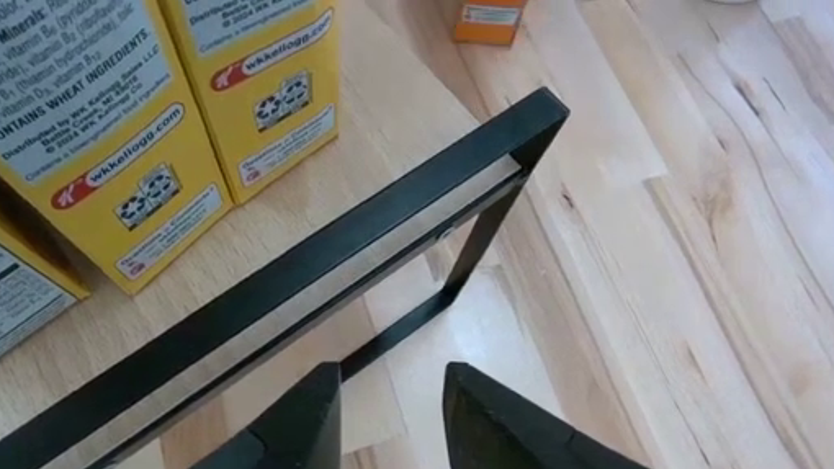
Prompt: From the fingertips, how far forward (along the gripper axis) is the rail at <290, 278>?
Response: 2.8cm

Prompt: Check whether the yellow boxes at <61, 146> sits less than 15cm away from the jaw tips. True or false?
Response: true

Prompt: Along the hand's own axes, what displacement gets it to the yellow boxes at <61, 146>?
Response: left by 6.5cm, then up by 4.7cm, then forward by 0.9cm

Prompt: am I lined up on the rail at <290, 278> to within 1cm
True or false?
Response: false

